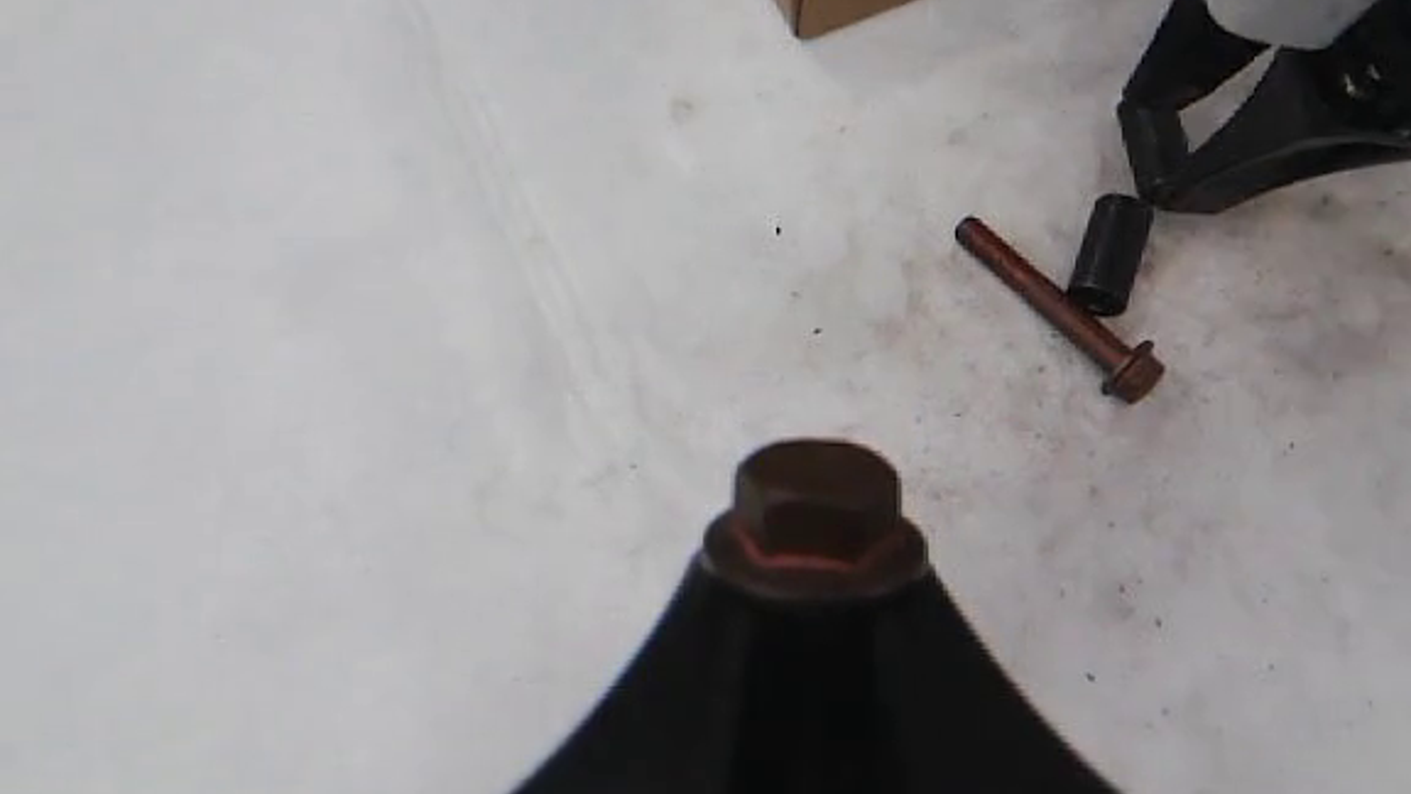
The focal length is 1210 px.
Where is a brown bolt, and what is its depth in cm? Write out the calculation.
Position in the image: (1130, 371)
Opposite edges: (978, 218), (1150, 389)
Size in the image = √((1150 − 978)² + (389 − 218)²) = 243 px
Actual size ≈ 7.2 cm
Distance = focal length × actual size ÷ size in the image = 1210 × 7.2 ÷ 243 = 35.9 cm
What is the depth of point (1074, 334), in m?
0.35
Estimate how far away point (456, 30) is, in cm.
40.6
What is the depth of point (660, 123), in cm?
39.1
